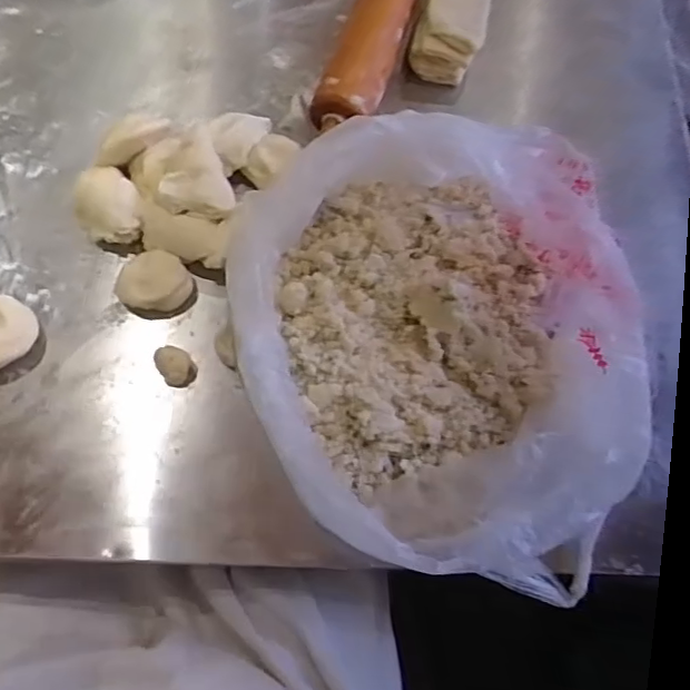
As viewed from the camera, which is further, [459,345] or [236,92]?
[236,92]

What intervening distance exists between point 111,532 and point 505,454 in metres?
0.278

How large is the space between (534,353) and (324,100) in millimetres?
268

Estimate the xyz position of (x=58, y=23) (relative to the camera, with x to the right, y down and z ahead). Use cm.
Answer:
(-27.3, -30.6, 62.4)

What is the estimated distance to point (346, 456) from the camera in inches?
17.26

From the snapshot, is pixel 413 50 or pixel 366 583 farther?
pixel 413 50

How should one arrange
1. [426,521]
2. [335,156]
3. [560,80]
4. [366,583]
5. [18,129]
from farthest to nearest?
1. [560,80]
2. [18,129]
3. [366,583]
4. [335,156]
5. [426,521]

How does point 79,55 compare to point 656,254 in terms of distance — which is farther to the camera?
point 79,55

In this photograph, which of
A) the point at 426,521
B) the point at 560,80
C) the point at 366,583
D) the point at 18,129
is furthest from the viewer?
the point at 560,80

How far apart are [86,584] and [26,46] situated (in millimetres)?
489

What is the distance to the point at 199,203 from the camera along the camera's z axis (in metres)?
0.504

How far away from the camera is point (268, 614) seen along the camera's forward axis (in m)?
0.481

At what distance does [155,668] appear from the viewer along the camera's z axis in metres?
0.426

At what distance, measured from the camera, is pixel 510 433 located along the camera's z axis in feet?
1.472

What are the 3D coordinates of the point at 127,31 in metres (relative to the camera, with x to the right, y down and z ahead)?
(-0.206, -0.297, 0.621)

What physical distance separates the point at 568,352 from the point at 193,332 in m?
0.288

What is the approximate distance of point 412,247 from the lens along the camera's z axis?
529 millimetres

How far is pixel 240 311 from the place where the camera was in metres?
0.453

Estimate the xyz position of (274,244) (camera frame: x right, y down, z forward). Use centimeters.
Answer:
(-5.0, -7.1, 46.4)

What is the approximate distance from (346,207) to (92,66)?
280 millimetres

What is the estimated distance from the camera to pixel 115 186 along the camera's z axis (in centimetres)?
51.8

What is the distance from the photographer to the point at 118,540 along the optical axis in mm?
461

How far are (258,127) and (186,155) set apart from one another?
0.071 meters
